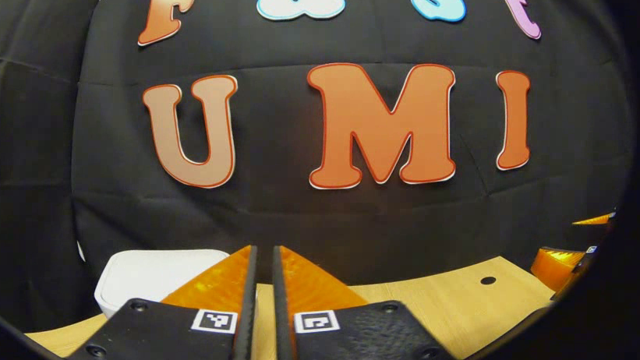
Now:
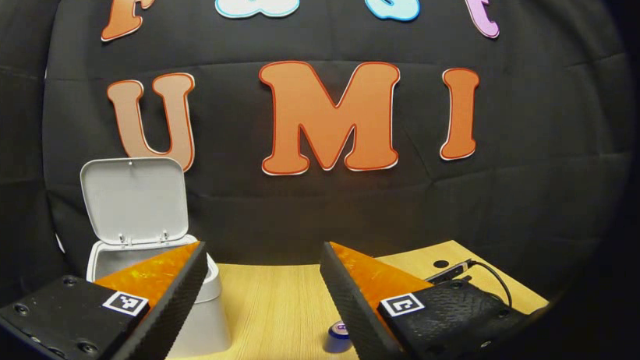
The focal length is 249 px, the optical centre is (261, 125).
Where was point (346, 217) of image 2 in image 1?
[398, 236]
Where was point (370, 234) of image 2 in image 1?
[424, 252]
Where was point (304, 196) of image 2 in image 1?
[355, 212]
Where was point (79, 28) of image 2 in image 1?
[115, 33]
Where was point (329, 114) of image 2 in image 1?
[383, 121]
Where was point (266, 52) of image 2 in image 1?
[312, 55]
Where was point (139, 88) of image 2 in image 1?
[176, 92]
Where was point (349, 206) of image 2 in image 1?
[402, 224]
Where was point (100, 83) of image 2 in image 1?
[136, 89]
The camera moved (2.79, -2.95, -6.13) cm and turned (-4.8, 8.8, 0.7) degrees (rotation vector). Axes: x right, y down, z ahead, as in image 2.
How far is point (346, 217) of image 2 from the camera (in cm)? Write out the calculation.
Same point in image 1: (398, 236)
Lens distortion: too large to triangulate
Depth by eye: about 69.0 cm
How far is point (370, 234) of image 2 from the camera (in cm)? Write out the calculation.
Same point in image 1: (424, 252)
Lens distortion: too large to triangulate
Depth by eye: about 68.5 cm
